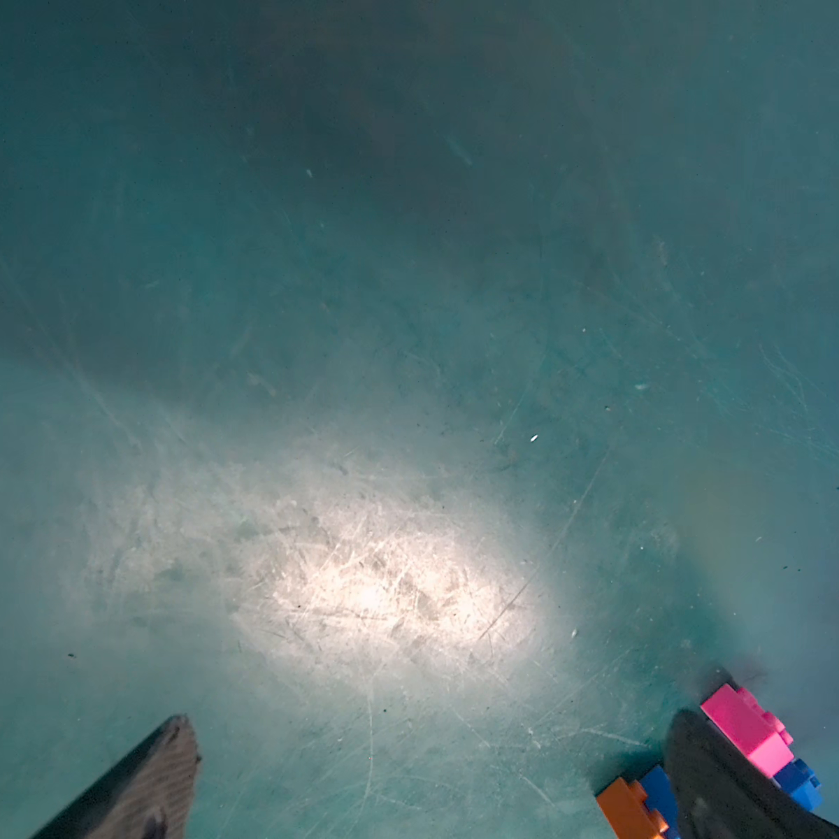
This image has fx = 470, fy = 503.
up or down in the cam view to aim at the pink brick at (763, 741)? Down.
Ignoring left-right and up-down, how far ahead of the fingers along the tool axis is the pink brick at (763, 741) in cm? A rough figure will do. 9 cm.
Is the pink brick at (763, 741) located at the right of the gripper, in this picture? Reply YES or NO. YES.
